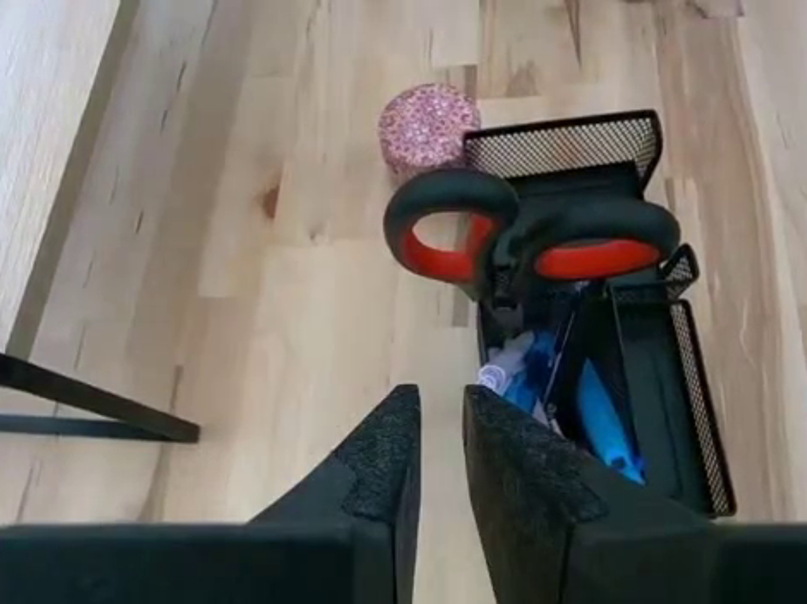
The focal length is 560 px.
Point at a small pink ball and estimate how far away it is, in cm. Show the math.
Position in the image: (430, 126)
Edge pixels: (380, 143), (478, 112)
Size in pixels = sqrt((478 - 380)^2 + (143 - 112)^2) = 103 px
Actual size ≈ 6.2 cm
Depth = focal length * actual size / size in pixels = 560 * 6.2 / 103 = 33.7 cm
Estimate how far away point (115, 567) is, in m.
0.035
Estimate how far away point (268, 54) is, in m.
0.426
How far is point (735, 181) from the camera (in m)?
0.332
